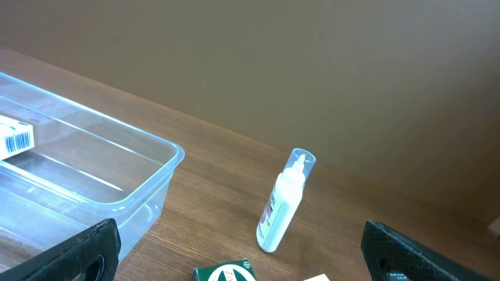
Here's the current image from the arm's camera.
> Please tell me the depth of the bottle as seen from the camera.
29.6 centimetres
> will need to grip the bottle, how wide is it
3.5 centimetres
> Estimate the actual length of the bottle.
14.1 centimetres
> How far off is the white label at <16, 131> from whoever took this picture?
31.3 centimetres
